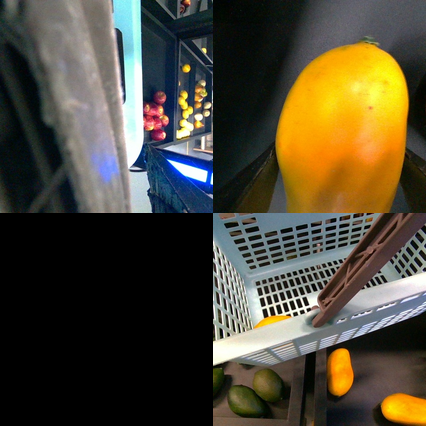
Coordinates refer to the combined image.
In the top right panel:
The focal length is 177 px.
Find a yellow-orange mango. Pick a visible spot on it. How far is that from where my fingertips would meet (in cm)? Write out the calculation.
Where the fingertips would meet: pixel (336, 148), depth ≈ 10.0 cm
Yellow-orange mango: pixel (344, 128), depth ≈ 6.5 cm
Ahead = object depth - fingertip depth = 6.5 - 10.0 = -3.5 cm
Right of the fingertips ≈ 0.0 cm
Down from the fingertips ≈ -1.5 cm
Distance = √(ahead² + right² + down²) = √((-3.5)² + 0.0² + (-1.5)²) = 3.8 cm
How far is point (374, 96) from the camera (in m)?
0.066
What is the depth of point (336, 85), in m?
0.067
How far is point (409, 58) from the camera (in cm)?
10.9
